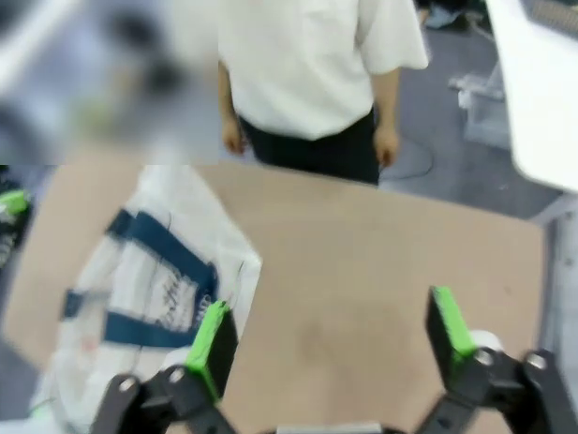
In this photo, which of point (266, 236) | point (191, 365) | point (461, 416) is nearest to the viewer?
point (461, 416)

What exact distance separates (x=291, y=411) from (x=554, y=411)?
52.6 cm

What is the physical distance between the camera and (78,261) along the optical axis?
2.138 feet

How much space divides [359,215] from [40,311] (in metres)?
0.74

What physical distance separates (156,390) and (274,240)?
0.55 meters

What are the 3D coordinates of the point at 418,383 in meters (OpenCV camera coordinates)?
(0.220, 0.284, 0.497)

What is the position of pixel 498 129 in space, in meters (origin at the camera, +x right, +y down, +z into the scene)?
(1.181, -0.497, 1.603)

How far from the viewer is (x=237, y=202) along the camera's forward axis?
673 millimetres

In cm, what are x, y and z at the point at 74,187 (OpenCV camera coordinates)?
(-55.3, -7.9, 74.5)

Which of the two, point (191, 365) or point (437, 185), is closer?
point (191, 365)

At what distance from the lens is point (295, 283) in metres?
0.59

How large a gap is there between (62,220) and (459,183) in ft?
5.74

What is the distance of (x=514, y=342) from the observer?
50.0cm

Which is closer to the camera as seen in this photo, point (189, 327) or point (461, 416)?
point (461, 416)

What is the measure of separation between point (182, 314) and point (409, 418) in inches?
16.07

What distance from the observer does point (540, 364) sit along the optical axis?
0.07 m

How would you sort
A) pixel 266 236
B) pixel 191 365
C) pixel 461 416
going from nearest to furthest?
pixel 461 416, pixel 191 365, pixel 266 236

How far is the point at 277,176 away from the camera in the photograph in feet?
2.28

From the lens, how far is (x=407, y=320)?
54.8cm

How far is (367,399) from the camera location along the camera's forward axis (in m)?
0.49

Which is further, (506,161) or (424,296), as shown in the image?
(506,161)

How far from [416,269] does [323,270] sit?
0.566 ft

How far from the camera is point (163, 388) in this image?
0.09 metres
